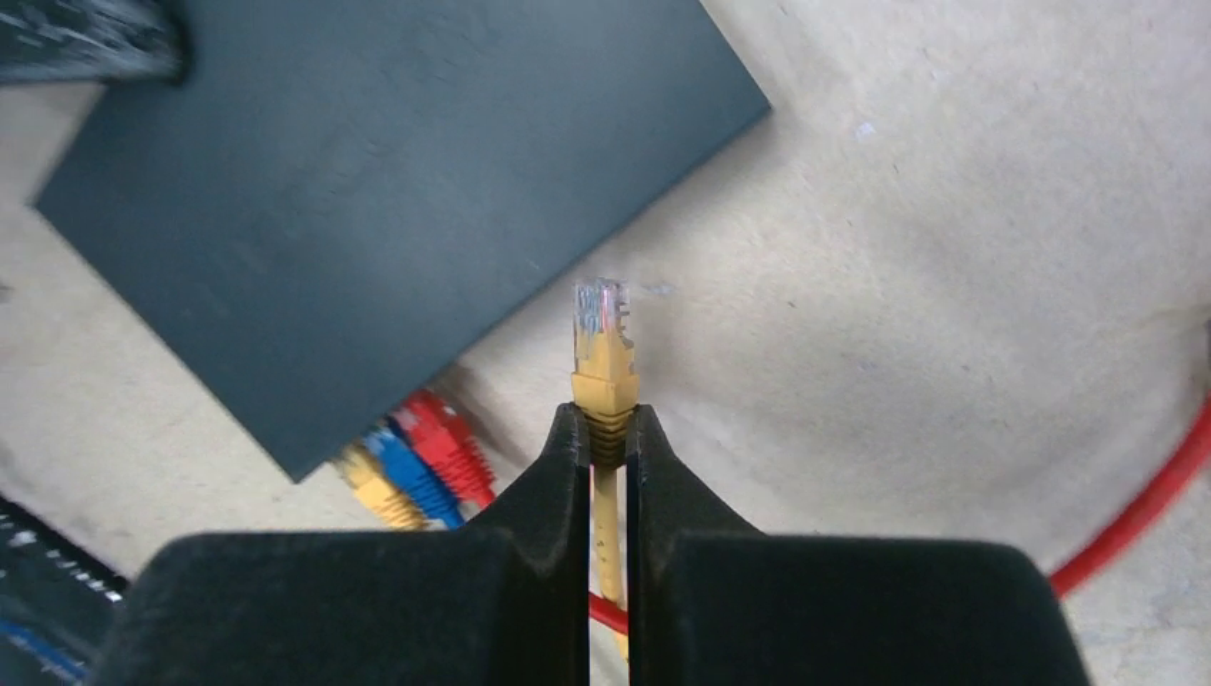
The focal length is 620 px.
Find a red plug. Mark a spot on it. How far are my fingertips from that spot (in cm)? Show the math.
Where the fingertips would meet: pixel (608, 461), depth ≈ 14.8 cm
Red plug: pixel (434, 428), depth ≈ 16.8 cm
Ahead = object depth − fingertip depth = 16.8 − 14.8 = 2.0 cm
Right of the fingertips ≈ -4.8 cm
Down from the fingertips ≈ -0.5 cm
Total distance = √(ahead² + right² + down²) = √(2.0² + (-4.8)² + (-0.5)²) = 5.2 cm
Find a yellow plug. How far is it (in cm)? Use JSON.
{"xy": [380, 496], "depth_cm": 18.0}
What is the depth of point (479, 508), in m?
0.18
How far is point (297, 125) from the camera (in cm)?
13.3
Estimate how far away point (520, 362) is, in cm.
17.3
